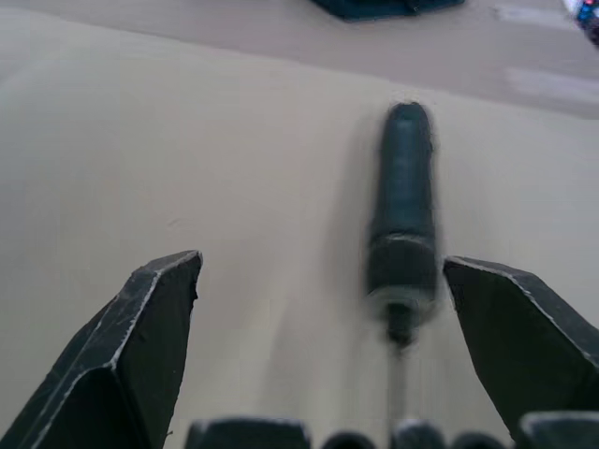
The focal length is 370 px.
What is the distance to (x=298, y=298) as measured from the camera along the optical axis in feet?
0.612

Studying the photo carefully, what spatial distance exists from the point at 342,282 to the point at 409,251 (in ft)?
0.134

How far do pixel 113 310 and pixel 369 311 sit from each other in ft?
0.459

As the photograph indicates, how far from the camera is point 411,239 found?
177 mm

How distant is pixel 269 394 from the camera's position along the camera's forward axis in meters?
0.155

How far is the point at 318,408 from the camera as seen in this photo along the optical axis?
0.503ft

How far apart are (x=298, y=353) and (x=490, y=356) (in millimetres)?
102

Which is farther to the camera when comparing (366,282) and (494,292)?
(366,282)

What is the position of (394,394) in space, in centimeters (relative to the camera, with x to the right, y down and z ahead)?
(4.0, 7.2, 15.6)

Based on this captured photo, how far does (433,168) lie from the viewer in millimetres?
260

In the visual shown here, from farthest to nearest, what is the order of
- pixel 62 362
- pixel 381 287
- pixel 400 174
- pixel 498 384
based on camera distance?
pixel 400 174 → pixel 381 287 → pixel 498 384 → pixel 62 362

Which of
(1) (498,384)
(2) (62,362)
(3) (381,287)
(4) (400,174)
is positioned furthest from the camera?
(4) (400,174)

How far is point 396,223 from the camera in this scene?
0.186 m

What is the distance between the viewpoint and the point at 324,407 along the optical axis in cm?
15.3

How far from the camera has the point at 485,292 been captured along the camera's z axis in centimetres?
8.3

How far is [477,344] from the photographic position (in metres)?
0.086

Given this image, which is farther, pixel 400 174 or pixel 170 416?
pixel 400 174

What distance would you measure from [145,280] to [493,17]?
1.795ft

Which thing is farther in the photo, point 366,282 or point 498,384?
point 366,282

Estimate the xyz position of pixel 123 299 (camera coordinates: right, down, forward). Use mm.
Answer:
(-33, 14, 67)

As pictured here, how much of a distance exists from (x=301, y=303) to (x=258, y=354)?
0.033m

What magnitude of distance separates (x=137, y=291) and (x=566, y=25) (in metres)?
0.600

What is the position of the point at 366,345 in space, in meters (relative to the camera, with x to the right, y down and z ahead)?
(0.031, 0.057, 0.172)
